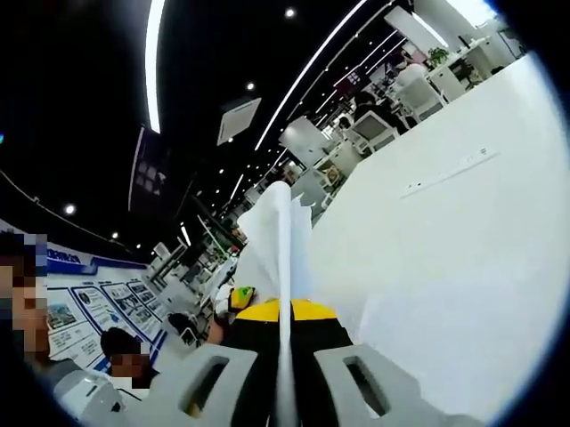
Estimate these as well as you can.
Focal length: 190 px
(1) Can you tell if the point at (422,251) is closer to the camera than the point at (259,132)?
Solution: Yes
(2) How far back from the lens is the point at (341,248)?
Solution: 47 cm
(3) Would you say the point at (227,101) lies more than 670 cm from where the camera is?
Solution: No
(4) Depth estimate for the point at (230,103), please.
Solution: 279 cm
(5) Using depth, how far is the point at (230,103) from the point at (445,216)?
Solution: 348 cm
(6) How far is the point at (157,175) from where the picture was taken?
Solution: 71 cm
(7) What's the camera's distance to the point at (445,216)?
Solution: 23 cm
